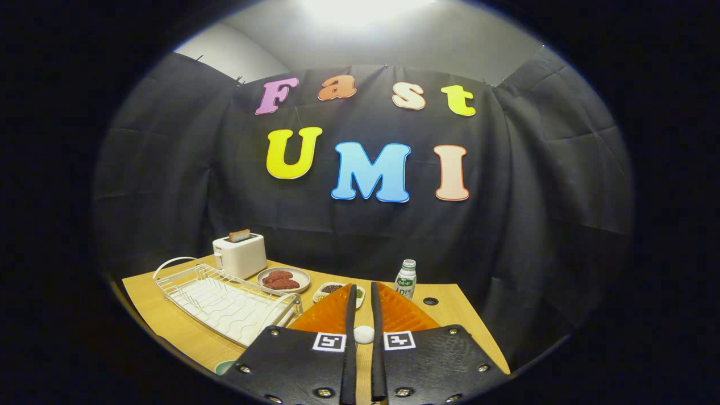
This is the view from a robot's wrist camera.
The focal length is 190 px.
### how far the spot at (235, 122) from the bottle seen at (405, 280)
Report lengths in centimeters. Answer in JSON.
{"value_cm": 130.0}

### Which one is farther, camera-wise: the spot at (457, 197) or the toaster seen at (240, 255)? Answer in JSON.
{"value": "spot at (457, 197)"}

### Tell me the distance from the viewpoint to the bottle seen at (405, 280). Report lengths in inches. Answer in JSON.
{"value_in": 17.4}

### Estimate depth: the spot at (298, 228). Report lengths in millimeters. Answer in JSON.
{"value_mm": 837}

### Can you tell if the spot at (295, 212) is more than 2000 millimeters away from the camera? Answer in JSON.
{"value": false}

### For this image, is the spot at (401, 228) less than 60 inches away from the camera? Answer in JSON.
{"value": true}

